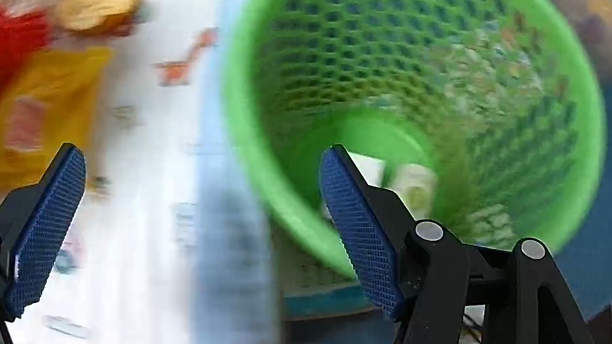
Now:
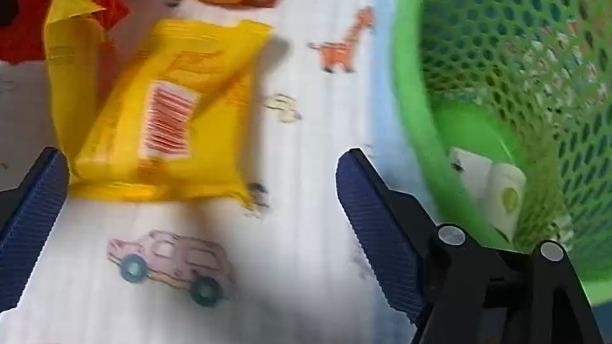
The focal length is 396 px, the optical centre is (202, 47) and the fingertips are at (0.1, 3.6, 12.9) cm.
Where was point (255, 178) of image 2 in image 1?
[101, 172]
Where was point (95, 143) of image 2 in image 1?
out of view
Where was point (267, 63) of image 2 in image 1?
[117, 81]
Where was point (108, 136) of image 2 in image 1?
out of view
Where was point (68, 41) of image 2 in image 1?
out of view
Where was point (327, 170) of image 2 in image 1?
[157, 165]
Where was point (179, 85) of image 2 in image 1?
[36, 99]
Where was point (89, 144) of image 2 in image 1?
out of view
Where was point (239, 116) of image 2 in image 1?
[86, 123]
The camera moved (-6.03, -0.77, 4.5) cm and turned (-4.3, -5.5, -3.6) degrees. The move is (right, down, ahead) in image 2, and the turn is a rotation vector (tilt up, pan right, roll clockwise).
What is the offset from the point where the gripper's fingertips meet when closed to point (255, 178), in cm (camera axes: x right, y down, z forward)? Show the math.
Match in image 1: (101, 172)
Lens distortion: too large to triangulate
Depth ≈ 16.1 cm
Right of the camera ≈ 2.3 cm
Down from the camera ≈ 5.6 cm
From the fingertips = (right, down, depth) − fingertips = (2.3, 5.6, 16.1) − (0.1, 3.6, 12.9) = (2.2, 2.0, 3.2) cm
Between the fingers? no
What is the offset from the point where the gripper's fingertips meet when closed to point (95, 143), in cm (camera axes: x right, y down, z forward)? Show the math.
Match in image 1: out of view, so can't triangulate
Depth ≈ 15.0 cm
Right of the camera ≈ -4.2 cm
Down from the camera ≈ 3.8 cm
From the fingertips = (right, down, depth) − fingertips = (-4.2, 3.8, 15.0) − (0.1, 3.6, 12.9) = (-4.3, 0.2, 2.1) cm
Between the fingers? no
